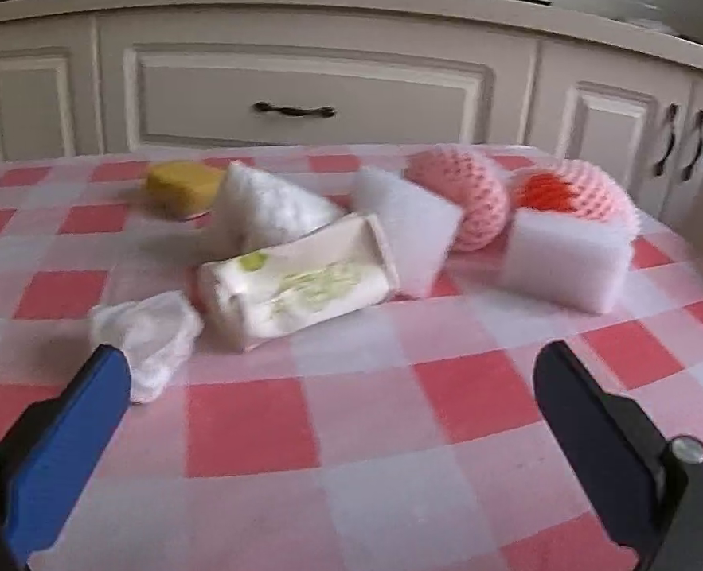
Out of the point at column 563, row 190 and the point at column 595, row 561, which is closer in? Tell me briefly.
The point at column 595, row 561, by the look of it.
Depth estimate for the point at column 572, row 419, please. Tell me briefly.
Around 9.7 cm.
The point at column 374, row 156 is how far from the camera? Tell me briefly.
54.4 cm, roughly.
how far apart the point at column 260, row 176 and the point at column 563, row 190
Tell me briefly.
Just about 21.1 cm.
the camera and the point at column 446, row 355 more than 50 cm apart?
No.
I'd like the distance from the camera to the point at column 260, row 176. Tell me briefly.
About 28.1 cm from the camera.
